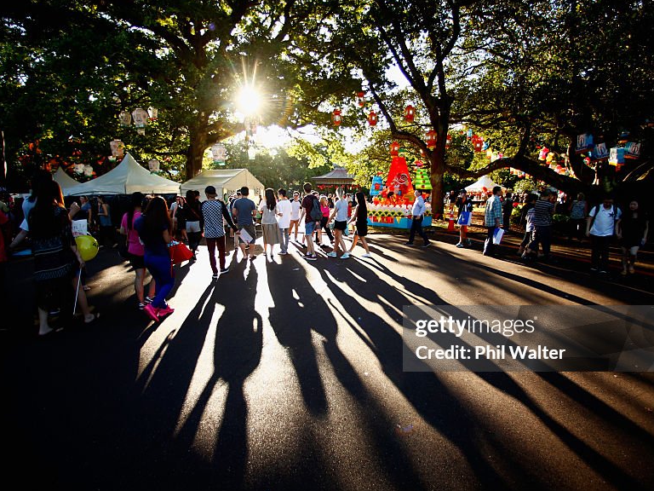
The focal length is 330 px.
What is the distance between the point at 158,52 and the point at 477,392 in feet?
57.3

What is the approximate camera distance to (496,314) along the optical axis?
5267mm

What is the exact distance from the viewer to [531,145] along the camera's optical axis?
18.1 metres

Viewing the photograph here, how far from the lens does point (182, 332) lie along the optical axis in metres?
4.65

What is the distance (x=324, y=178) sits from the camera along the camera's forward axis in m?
44.1

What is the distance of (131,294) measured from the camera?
21.0 ft

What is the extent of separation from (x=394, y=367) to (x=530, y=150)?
19.8 metres

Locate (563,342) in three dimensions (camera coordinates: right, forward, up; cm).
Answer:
(302, 437, -124)

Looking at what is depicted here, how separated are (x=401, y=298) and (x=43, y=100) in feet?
45.8

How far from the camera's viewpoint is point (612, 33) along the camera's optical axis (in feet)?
27.1

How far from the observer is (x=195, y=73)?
41.7ft

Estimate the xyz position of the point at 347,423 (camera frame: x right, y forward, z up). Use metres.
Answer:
(0.16, 2.81, -1.49)

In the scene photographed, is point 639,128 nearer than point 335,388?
No

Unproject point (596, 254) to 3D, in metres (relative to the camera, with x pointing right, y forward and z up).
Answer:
(6.39, 8.10, -0.21)

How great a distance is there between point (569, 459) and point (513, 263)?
7360 mm

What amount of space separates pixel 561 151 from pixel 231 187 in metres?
20.0

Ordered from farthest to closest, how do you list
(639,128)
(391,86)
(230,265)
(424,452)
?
(391,86)
(639,128)
(230,265)
(424,452)

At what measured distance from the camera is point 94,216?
551 inches

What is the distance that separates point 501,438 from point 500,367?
1.24 metres

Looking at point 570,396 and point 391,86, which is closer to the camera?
point 570,396

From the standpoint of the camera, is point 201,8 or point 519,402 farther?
point 201,8

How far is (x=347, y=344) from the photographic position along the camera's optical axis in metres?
4.27

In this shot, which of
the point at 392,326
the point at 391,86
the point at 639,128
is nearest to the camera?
the point at 392,326
